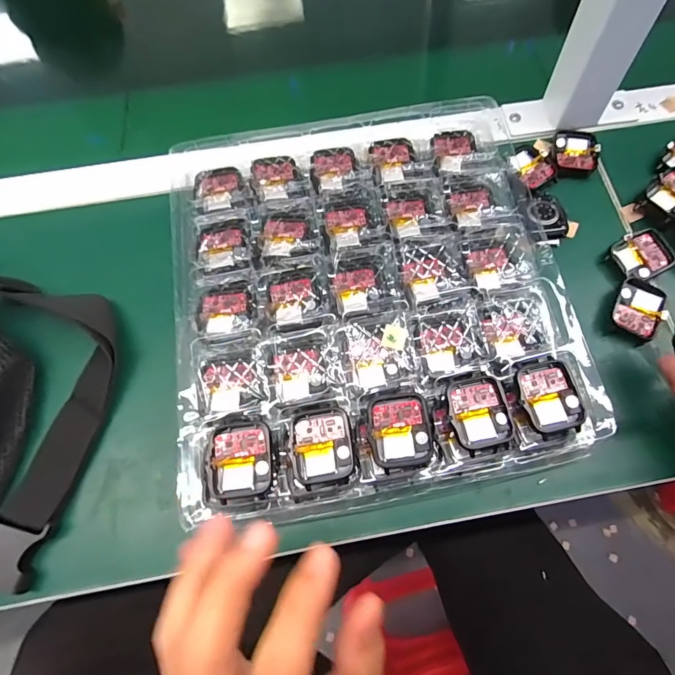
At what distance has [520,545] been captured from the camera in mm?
400

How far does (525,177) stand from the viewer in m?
0.334

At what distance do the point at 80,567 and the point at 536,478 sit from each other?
0.995 ft

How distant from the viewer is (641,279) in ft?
0.941

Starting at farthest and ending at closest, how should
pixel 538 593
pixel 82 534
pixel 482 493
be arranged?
pixel 538 593
pixel 82 534
pixel 482 493

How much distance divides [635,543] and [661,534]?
0.072 meters

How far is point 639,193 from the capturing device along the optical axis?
12.32 inches

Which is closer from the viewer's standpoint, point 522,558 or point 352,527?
point 352,527

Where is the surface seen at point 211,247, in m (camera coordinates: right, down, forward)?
(-0.091, -0.067, 0.321)

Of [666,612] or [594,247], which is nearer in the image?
[594,247]

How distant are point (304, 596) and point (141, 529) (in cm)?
17.4

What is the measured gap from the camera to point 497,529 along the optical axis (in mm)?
415

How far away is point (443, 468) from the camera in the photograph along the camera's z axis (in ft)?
0.805

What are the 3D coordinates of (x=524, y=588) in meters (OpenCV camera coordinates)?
(0.184, 0.244, 0.373)

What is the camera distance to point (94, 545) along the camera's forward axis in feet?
0.934

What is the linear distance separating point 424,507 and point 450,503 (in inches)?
0.68

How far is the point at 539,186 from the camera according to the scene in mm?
329

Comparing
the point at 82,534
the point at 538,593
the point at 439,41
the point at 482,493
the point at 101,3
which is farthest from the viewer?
the point at 101,3

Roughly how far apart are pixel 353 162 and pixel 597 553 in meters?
1.009

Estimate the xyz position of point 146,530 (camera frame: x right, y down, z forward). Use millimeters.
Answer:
(-124, 129, 286)

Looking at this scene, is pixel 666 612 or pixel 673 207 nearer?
pixel 673 207

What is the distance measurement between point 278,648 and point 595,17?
0.418 meters

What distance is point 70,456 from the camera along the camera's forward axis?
0.295 meters
